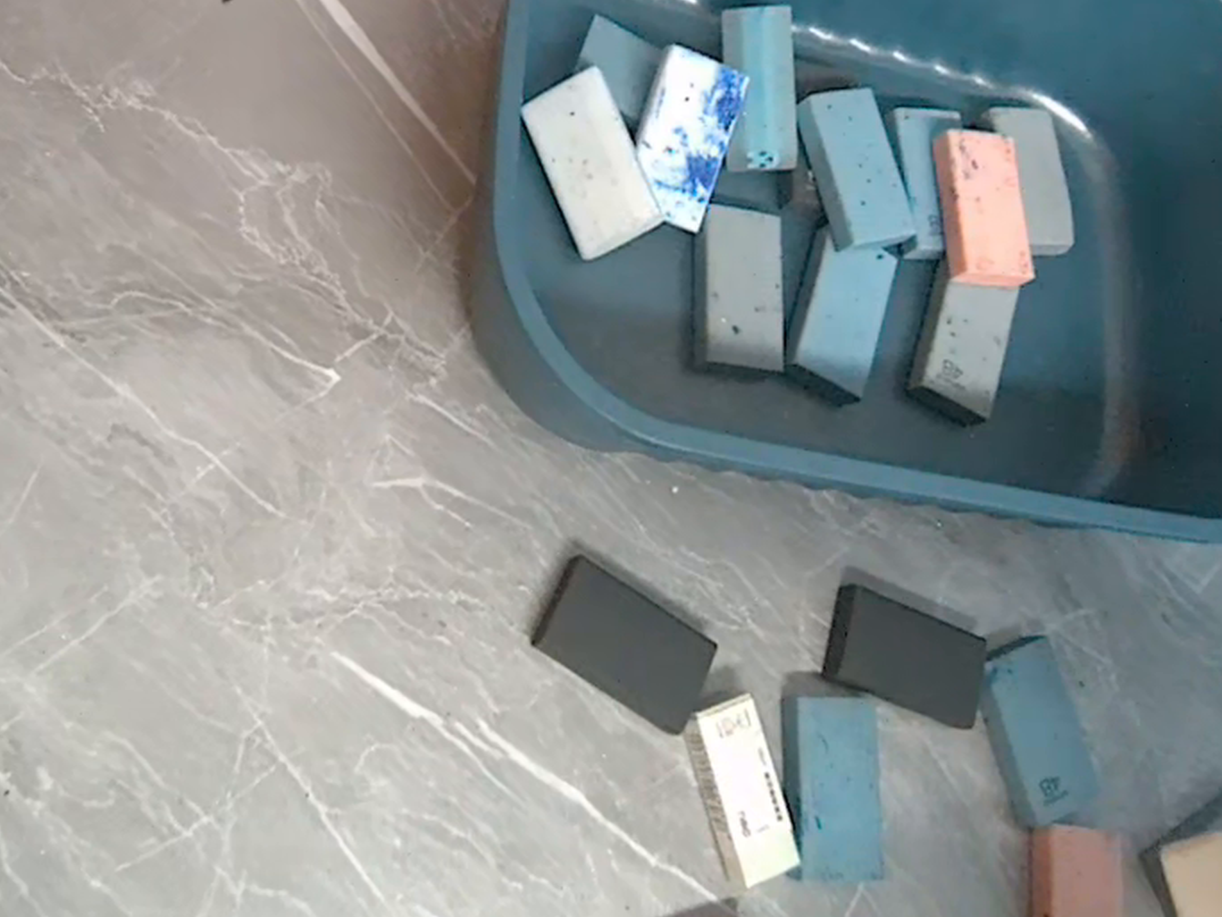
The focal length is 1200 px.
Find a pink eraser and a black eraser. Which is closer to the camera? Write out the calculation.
Pink eraser: pixel (972, 156), depth ≈ 36.7 cm
Black eraser: pixel (615, 633), depth ≈ 31.1 cm
Comparison: 31.1 < 36.7
Answer: black eraser
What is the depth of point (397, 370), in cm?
32.0
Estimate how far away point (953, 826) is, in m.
0.339
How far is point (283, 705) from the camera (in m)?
0.292
